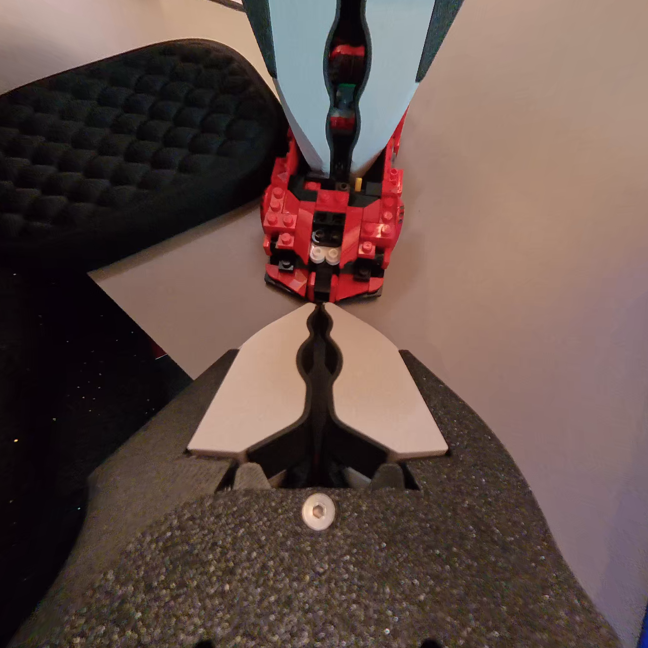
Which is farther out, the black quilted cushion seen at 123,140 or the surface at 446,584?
the black quilted cushion seen at 123,140
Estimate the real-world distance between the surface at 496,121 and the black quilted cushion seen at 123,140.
23.6cm
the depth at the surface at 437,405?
7.6cm
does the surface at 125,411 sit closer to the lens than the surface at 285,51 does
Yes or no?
no
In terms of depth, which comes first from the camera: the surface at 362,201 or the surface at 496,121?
the surface at 362,201
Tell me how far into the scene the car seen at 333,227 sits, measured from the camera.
13.7cm
